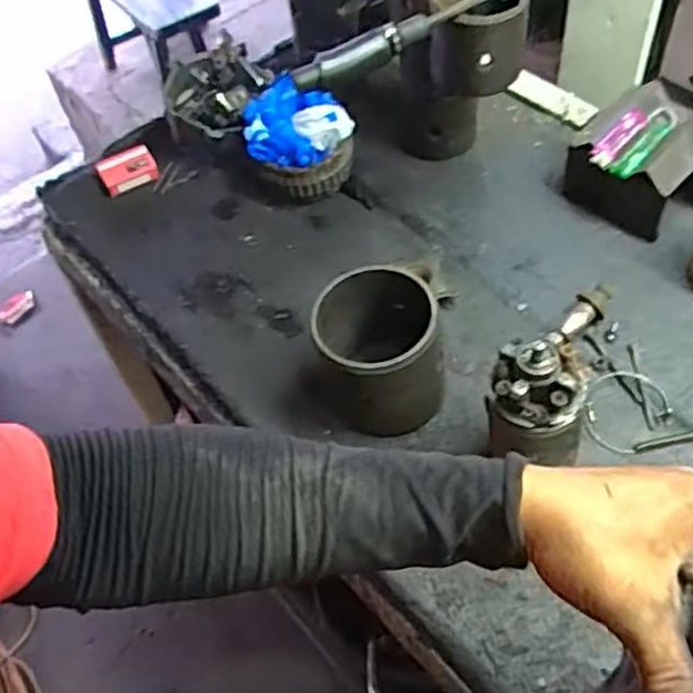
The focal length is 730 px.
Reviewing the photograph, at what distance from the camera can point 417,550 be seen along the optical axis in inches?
14.14

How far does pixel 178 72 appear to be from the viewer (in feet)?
3.023

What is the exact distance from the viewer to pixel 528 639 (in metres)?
0.558

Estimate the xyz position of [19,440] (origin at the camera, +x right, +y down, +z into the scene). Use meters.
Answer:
(-0.146, 0.042, 0.336)

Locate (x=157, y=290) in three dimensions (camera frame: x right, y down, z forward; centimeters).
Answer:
(-21.3, -6.3, 84.2)

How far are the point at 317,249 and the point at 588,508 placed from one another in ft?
1.852

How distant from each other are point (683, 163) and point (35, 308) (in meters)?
1.782

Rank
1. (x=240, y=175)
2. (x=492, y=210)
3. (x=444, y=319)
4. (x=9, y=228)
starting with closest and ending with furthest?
(x=444, y=319), (x=492, y=210), (x=240, y=175), (x=9, y=228)

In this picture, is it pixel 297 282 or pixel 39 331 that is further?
pixel 39 331

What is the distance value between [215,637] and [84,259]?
85.9cm

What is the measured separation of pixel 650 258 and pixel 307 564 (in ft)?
1.826

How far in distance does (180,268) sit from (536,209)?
1.347 ft

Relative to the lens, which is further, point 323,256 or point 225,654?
point 225,654

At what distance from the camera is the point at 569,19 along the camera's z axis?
1.010 metres

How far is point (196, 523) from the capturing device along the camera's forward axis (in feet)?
1.177

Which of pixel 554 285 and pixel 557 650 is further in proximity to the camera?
pixel 554 285

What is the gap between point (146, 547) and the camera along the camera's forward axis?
1.178 feet

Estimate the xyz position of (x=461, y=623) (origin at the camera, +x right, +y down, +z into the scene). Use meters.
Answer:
(0.090, 0.218, 0.571)

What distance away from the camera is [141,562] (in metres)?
0.360

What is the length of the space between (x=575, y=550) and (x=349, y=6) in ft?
2.442

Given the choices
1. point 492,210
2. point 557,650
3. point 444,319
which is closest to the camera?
point 557,650

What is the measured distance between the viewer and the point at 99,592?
361 mm

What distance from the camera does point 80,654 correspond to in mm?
1424
